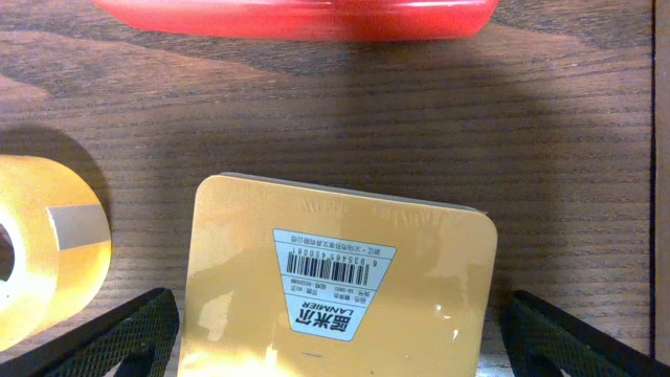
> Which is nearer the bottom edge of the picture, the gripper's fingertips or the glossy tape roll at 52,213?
the gripper's fingertips
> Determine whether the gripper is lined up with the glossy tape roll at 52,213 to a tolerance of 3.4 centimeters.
no
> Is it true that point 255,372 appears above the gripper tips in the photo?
no
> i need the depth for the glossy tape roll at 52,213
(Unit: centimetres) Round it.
9 centimeters
